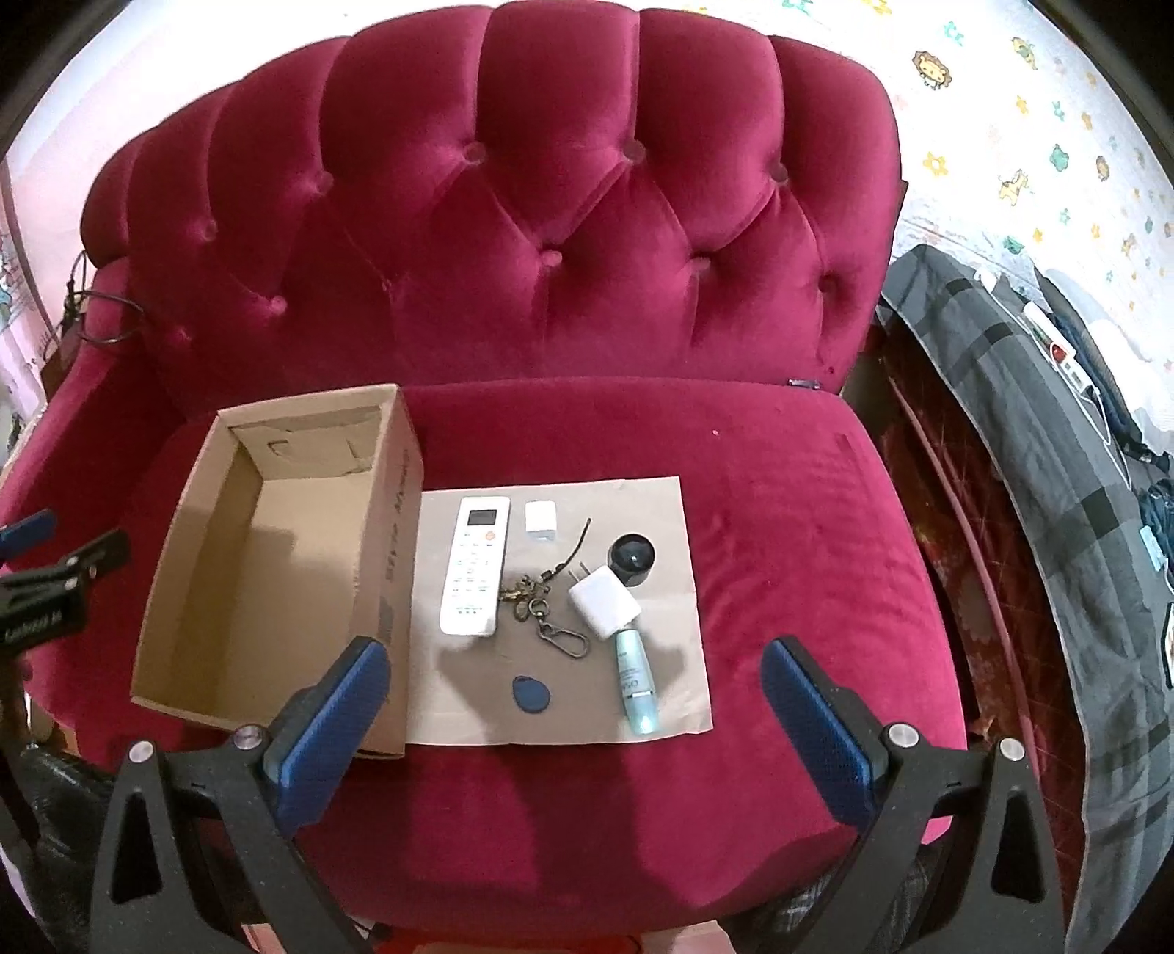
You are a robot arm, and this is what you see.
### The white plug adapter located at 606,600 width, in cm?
4.2 centimeters

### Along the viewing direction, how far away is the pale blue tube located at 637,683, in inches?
13.1 inches

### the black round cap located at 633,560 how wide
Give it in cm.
3.9 centimeters

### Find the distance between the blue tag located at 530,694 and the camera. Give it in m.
0.337 meters

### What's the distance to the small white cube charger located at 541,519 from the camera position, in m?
0.399 meters

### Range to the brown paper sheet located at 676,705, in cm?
33.7 centimeters

